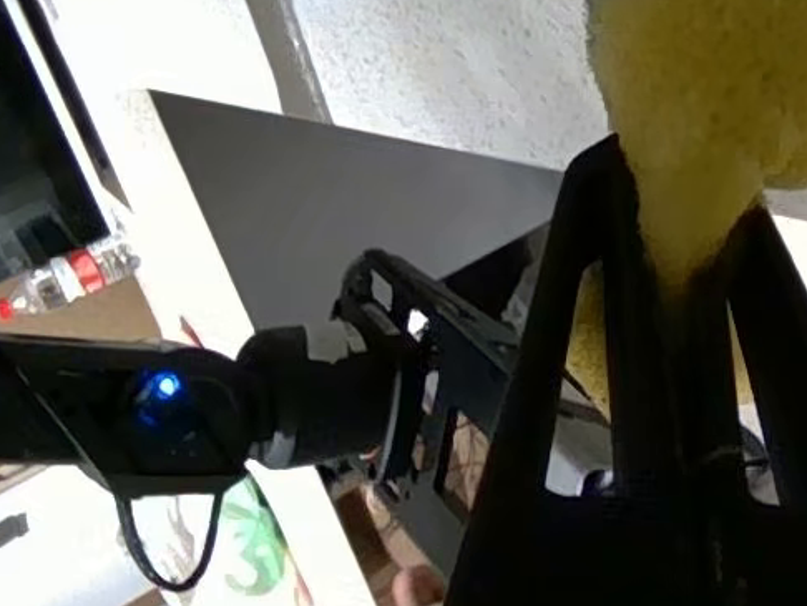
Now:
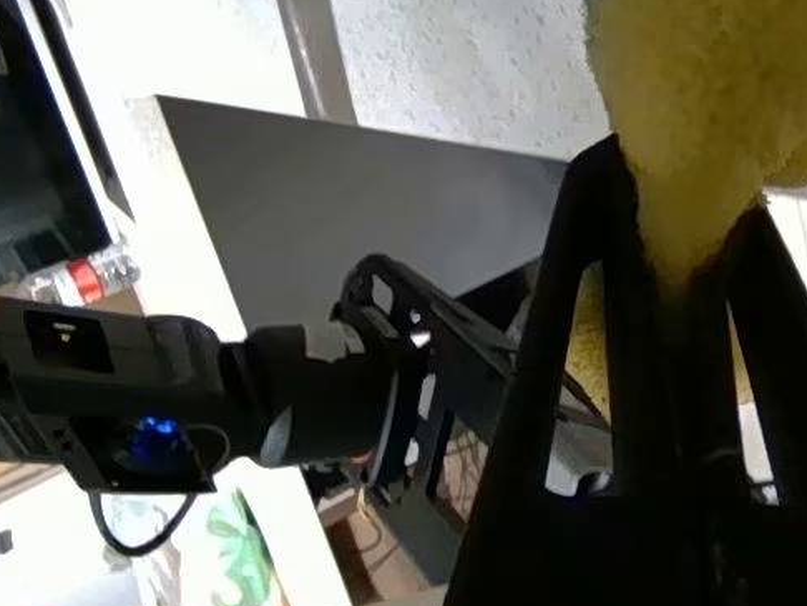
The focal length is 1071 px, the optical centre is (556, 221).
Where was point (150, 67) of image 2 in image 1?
[139, 61]
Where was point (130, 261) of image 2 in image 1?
[129, 250]
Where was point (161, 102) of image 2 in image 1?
[153, 96]
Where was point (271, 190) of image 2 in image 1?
[270, 184]
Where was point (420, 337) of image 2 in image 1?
[422, 332]
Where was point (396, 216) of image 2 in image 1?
[394, 205]
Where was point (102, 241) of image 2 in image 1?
[99, 230]
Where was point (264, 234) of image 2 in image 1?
[262, 221]
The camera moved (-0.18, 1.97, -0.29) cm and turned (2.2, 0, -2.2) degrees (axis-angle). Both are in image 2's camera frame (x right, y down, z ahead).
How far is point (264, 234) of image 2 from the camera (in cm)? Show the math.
Same point in image 1: (262, 221)
Lens distortion: small
Without the rotation = (262, 221) rotated by (-2.2, 0, 2.2) degrees = (261, 251)
Parallax in y = 251 - 234 = 17 px
Pixels from centre = 251 - 221 = 30 px
Depth = (focal length * move down - pixels from centre * move ahead) / parallax = (1071 * 1.97 - 30 * (-0.29)) / 17 = (2109.87 - (-8.7)) / 17 = 2118.57 / 17 = 124.6 cm
